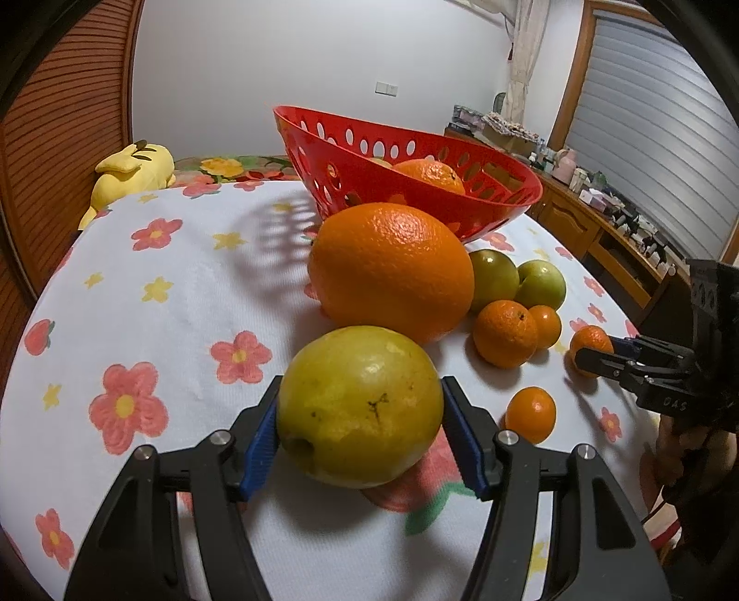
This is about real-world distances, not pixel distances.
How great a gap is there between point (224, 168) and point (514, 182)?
113.9 cm

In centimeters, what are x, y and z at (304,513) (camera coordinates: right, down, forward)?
(-2.6, 8.6, 9.4)

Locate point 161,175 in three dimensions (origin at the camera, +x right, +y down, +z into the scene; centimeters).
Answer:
(-68.9, -44.1, 69.1)

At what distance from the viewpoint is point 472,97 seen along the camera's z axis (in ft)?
5.79

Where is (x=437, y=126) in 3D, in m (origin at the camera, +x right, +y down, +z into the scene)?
(0.575, -1.466, 1.929)

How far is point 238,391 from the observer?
0.13 metres

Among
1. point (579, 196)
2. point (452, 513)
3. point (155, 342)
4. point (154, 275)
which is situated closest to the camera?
point (452, 513)

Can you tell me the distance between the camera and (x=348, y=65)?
4.634 feet

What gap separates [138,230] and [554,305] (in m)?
0.38

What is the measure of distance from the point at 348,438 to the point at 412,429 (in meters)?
0.02

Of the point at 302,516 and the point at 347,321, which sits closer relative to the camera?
the point at 302,516

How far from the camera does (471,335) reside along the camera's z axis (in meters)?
0.19

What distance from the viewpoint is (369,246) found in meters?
0.12

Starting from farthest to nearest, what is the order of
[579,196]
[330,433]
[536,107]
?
[536,107] > [579,196] > [330,433]

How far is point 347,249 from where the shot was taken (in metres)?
0.12

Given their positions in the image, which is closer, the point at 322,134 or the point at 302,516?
the point at 302,516

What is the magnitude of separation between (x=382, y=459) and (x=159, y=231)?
26.2 centimetres

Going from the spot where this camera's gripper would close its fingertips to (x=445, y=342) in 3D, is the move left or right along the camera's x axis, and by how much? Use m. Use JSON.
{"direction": "right", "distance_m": 0.052}

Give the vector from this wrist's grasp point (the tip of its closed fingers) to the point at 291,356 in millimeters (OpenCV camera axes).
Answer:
(-41, -8, 19)

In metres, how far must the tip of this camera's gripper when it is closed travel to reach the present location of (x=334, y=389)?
0.05

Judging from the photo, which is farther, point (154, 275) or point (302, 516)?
point (154, 275)

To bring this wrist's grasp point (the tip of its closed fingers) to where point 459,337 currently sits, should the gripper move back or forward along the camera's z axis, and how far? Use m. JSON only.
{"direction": "forward", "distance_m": 0.058}

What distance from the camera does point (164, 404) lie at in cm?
10.9

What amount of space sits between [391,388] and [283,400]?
0.113ft

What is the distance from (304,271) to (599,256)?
142.7cm

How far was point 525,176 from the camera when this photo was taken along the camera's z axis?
22.7 centimetres

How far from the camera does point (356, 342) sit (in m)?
0.09
